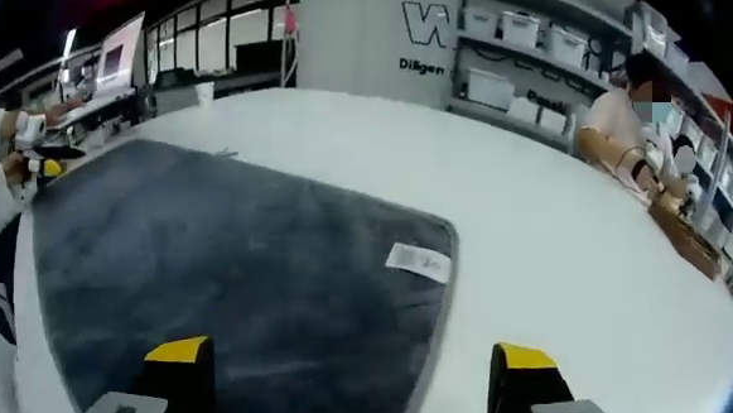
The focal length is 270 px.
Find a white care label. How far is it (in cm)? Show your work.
Location: (423, 262)
Edges: (389, 252), (450, 270)
Apparent size = √((450 − 389)² + (270 − 252)²) = 64 px
Physical size ≈ 5.4 cm
Depth = focal length × physical size / apparent size = 270 × 5.4 / 64 = 22.8 cm
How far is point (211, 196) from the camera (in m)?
0.285
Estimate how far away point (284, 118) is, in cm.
61.1
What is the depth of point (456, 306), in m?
0.180
